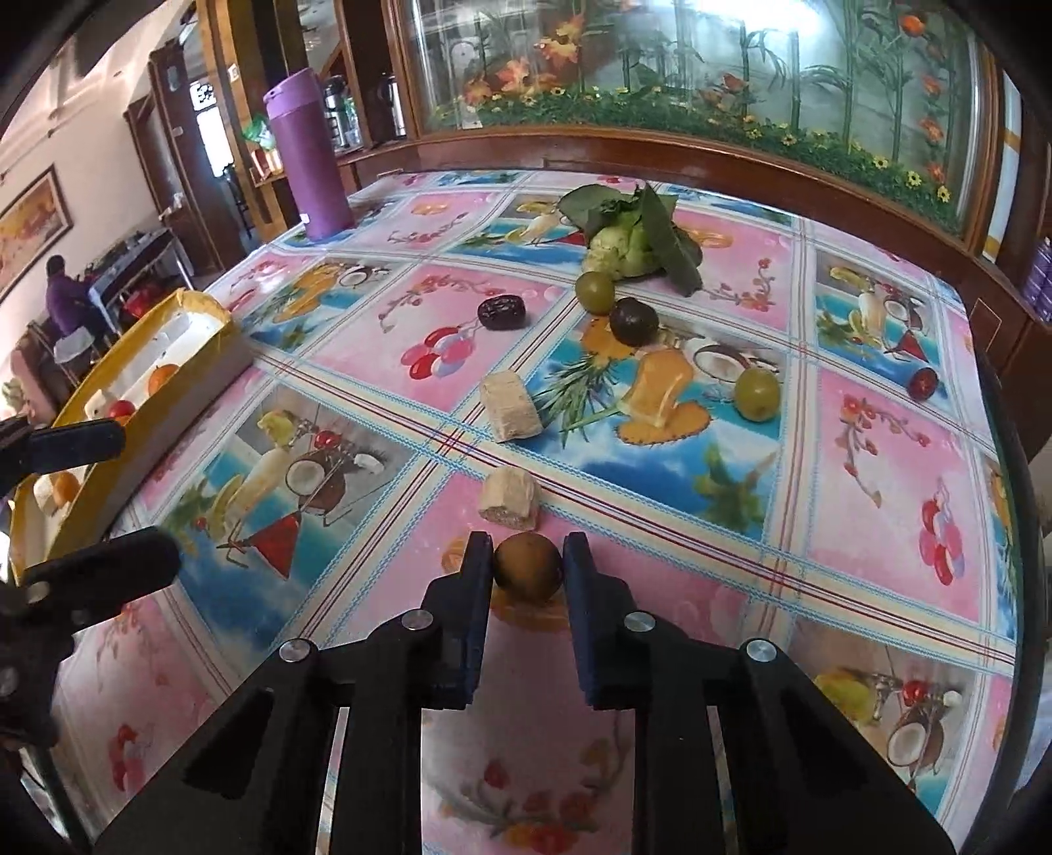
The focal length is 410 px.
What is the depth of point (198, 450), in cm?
19.5
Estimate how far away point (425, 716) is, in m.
0.106
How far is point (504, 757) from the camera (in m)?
0.096
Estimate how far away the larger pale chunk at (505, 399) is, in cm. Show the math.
Actual span ≈ 2.9 cm
Opposite edges: (495, 371), (520, 438)
Span in the image = √((520 - 495)² + (438 - 371)²) = 72 px
Depth = focal length · actual span / span in the image = 410 · 2.9 / 72 = 16.5 cm
